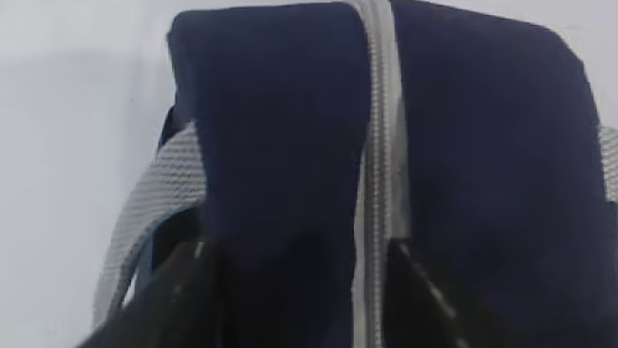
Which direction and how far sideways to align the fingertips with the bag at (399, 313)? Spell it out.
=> sixteen millimetres right
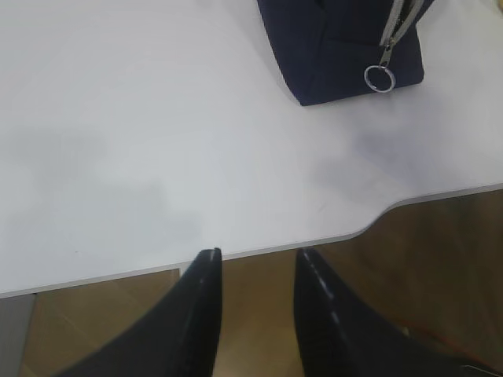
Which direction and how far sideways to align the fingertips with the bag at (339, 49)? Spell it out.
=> seventy-five millimetres right
